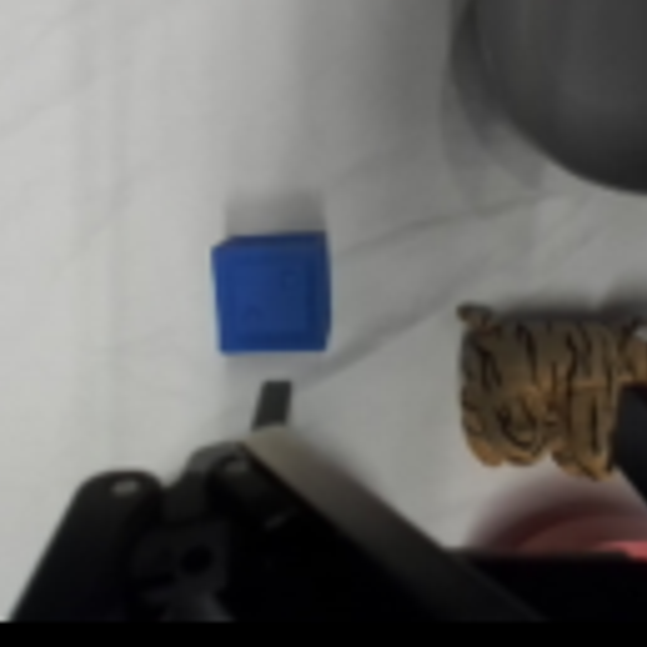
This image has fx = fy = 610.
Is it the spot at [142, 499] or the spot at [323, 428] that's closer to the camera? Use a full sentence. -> Of the spot at [142, 499] and the spot at [323, 428], nearest the camera position is the spot at [142, 499].
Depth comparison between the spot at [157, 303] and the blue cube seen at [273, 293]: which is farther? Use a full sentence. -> Between the spot at [157, 303] and the blue cube seen at [273, 293], the object deeper in the scene is the spot at [157, 303].
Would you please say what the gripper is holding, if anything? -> The gripper doesn't appear to be holding anything.
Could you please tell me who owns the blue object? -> I can't tell from the photo who owns the blue object.
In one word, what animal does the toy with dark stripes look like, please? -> Tiger
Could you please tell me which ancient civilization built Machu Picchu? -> Machu Picchu was built by the Inca civilization.
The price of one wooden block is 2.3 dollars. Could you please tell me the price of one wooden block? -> One wooden block costs 2.3 dollars.
